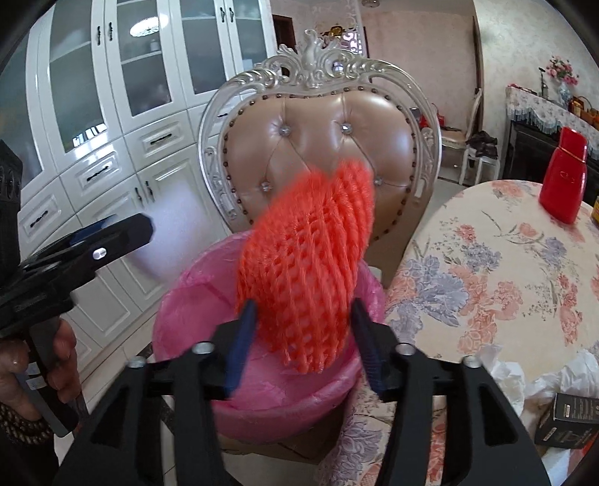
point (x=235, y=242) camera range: 0.31 metres.
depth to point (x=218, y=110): 0.43 metres.
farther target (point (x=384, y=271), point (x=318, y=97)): Point (x=384, y=271).
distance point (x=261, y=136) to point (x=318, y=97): 0.15 metres.
